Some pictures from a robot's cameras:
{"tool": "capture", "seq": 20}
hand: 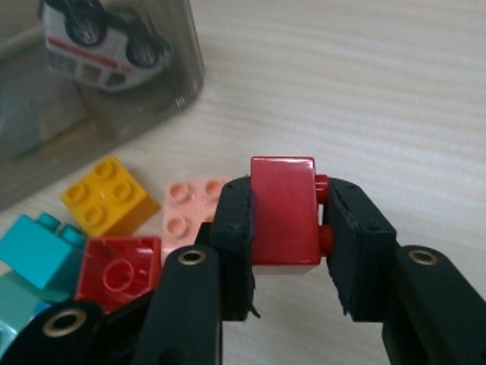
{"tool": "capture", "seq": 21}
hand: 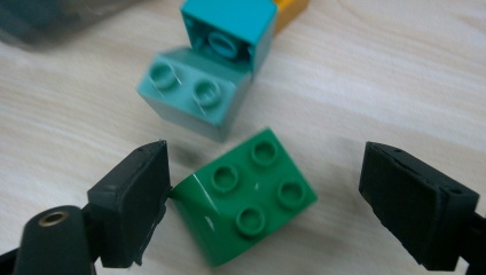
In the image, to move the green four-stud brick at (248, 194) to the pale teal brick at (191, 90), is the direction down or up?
up
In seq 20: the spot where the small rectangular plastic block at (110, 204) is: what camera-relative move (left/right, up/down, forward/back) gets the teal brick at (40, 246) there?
right 0.02 metres; up 0.02 metres; forward 0.02 metres
